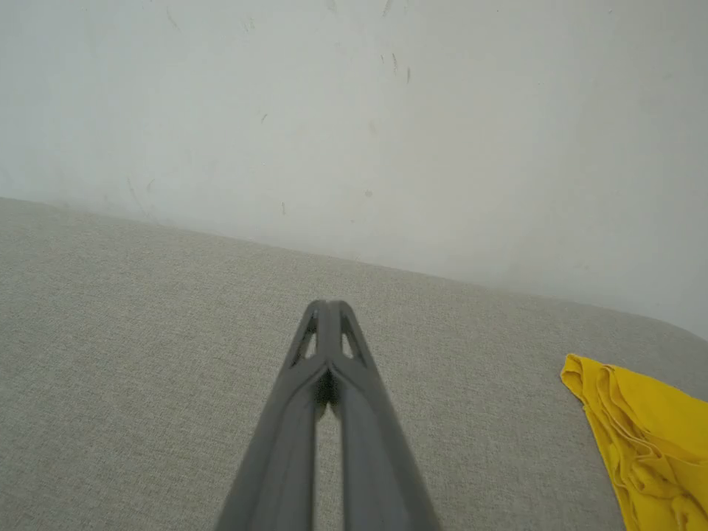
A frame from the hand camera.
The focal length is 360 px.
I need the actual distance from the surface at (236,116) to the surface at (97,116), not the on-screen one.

9.1 in

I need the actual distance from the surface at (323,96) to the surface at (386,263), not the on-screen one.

10.1 in

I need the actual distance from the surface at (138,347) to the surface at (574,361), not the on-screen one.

13.9 in

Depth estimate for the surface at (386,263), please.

22.5 in

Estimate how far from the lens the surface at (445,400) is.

10.6 in

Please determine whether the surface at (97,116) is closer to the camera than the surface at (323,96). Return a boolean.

False

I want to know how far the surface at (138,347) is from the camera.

10.4 in

